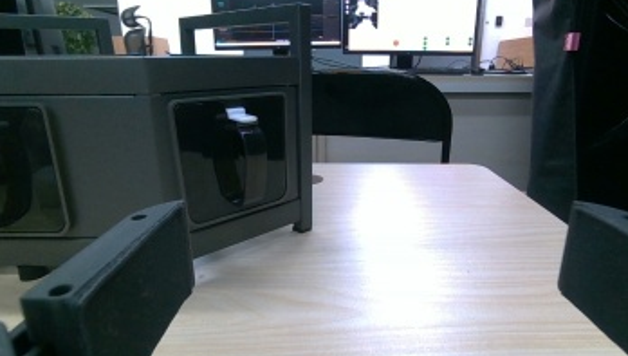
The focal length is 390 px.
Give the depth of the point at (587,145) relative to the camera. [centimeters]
122.2 centimeters

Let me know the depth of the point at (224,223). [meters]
0.190 meters

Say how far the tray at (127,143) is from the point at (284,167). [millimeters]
76 millimeters

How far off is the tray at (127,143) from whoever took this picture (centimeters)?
16.1 centimeters

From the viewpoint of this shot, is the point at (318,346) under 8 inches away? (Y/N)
Y

